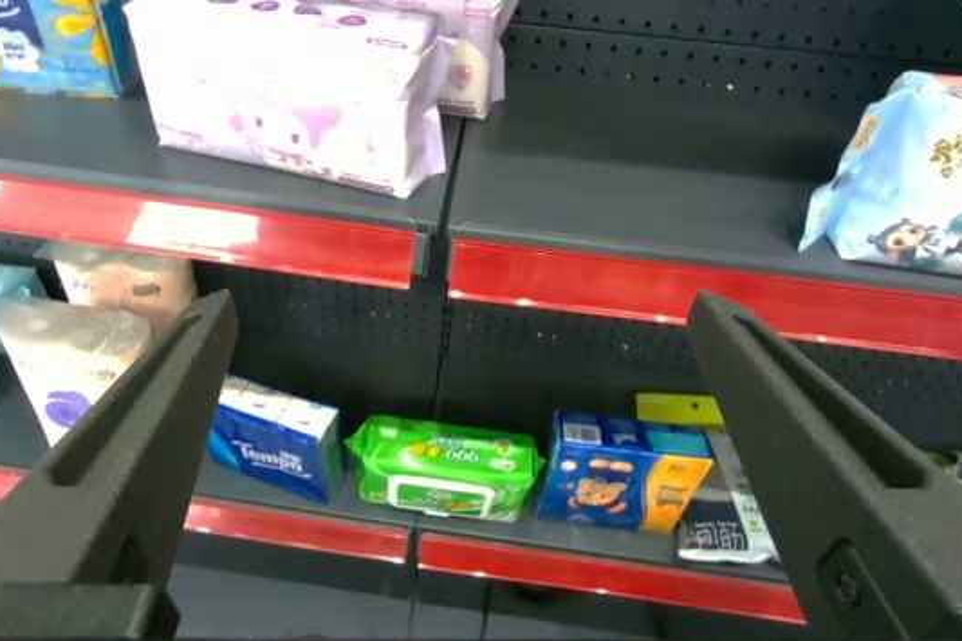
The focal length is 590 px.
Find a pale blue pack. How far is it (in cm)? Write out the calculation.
Pixel: (905, 210)
Edge pixels: (899, 266), (923, 72)
Apparent size = √((923 − 899)² + (266 − 72)²) = 195 px
True size ≈ 11.8 cm
Distance = focal length × true size ÷ apparent size = 590 × 11.8 ÷ 195 = 35.7 cm
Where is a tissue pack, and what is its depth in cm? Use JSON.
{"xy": [275, 430], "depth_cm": 57.8}
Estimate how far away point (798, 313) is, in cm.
37.8
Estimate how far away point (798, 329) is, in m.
0.380
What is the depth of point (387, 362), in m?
0.818
